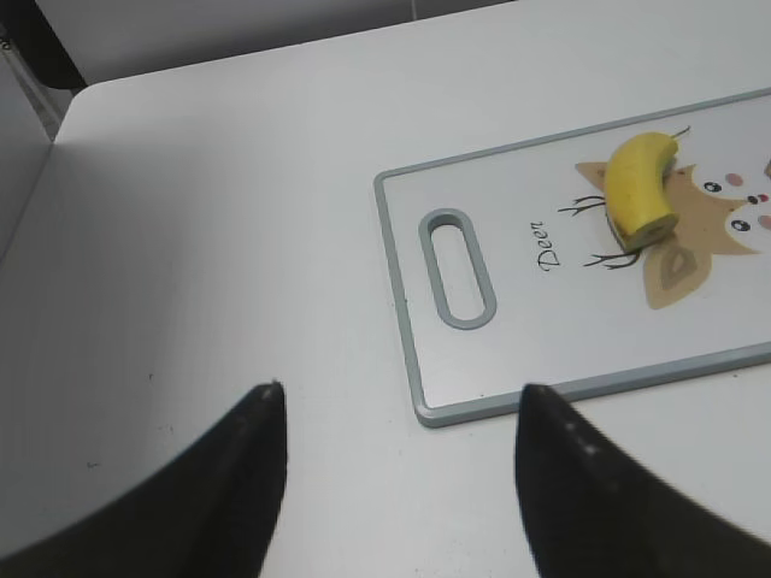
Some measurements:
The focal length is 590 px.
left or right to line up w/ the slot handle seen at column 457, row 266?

It's right for the slot handle seen at column 457, row 266.

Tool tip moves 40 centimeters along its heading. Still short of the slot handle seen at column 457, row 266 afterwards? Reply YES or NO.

NO

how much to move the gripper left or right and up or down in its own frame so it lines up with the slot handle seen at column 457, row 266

The gripper should go 0.043 meters to the right and 0.068 meters down.

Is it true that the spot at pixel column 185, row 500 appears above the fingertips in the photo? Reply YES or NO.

NO.

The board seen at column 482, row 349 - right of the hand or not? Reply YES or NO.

YES

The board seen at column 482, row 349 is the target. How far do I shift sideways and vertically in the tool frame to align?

The alignment correction needed for the board seen at column 482, row 349 in the gripper's frame is 0.054 meters to the right and 0.100 meters down.

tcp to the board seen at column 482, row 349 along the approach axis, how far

0.224 meters ahead.

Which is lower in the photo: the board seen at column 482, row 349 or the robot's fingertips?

In the photo, the robot's fingertips appear lower than the board seen at column 482, row 349.

